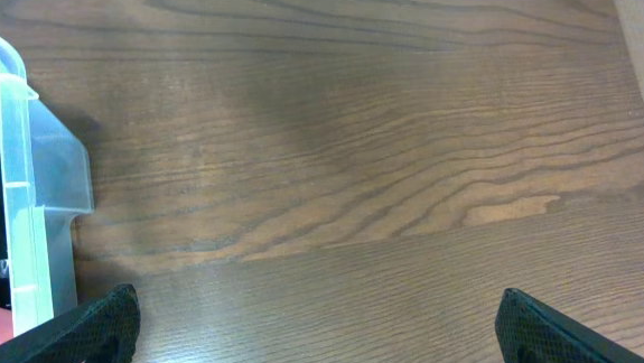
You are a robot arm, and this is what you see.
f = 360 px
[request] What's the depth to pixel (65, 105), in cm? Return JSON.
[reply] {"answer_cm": 31.2}
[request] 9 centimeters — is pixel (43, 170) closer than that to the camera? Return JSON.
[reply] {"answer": false}
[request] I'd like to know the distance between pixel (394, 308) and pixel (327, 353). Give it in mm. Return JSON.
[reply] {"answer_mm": 74}
